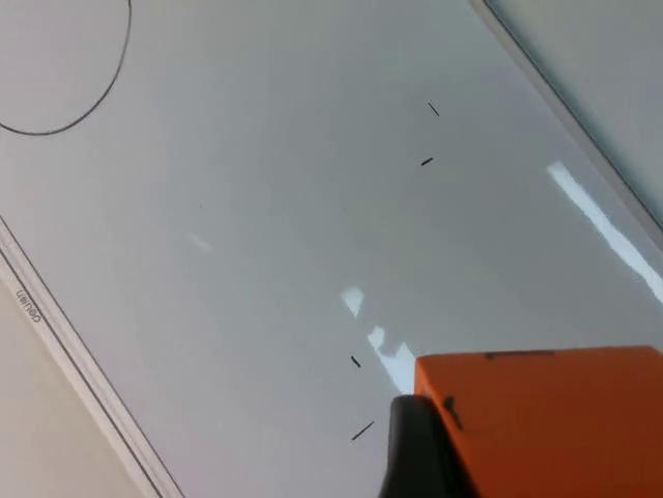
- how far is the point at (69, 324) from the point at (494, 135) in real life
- about 31.3 cm
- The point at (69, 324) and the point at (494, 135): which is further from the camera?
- the point at (494, 135)
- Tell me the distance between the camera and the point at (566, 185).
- about 46.3 cm
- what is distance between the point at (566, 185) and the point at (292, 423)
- about 25.9 cm
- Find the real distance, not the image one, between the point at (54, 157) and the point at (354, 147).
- about 19.4 cm
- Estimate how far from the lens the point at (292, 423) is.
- about 38.5 cm
